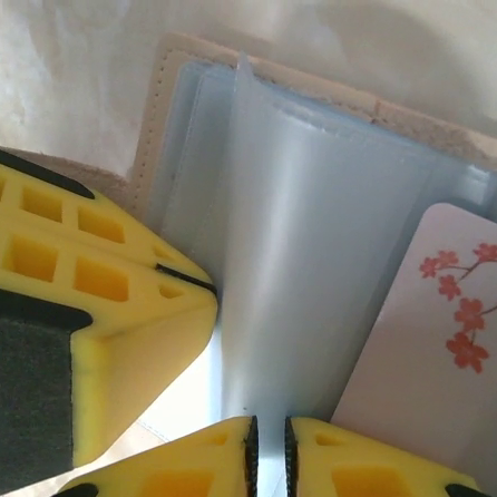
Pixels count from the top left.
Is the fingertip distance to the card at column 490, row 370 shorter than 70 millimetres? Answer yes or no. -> yes
